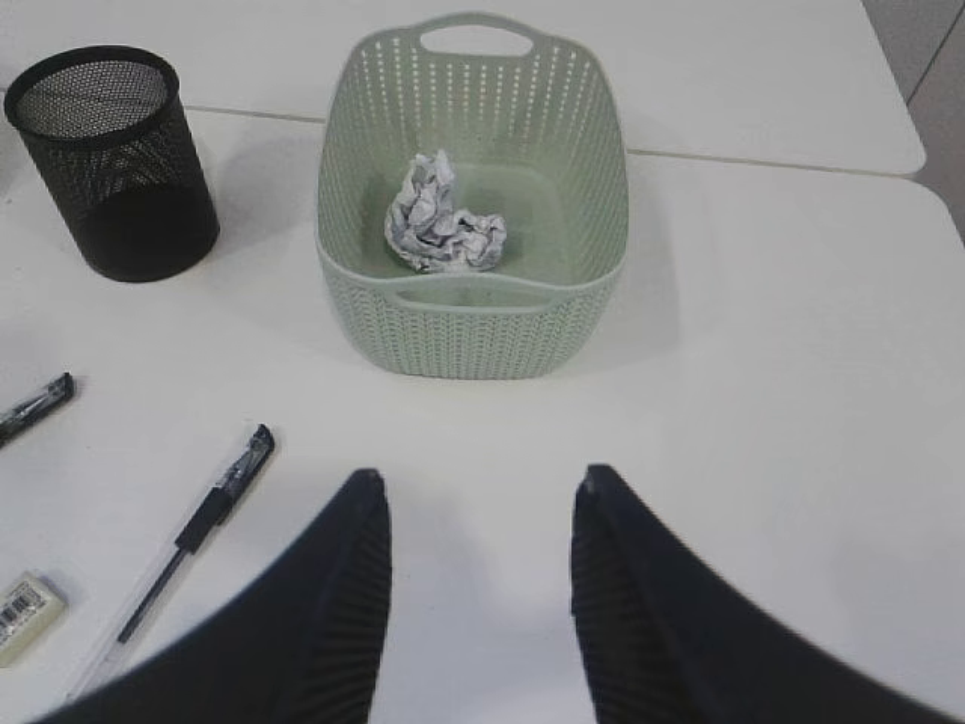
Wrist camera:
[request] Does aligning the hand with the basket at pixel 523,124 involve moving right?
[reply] Yep.
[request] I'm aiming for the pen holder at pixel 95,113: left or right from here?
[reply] left
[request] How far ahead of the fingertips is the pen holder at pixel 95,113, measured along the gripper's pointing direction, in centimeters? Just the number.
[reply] 34.7
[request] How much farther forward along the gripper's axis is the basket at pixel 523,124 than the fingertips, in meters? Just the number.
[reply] 0.402
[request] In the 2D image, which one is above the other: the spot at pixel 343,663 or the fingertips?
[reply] The fingertips.
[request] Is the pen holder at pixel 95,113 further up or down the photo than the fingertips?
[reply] Up.
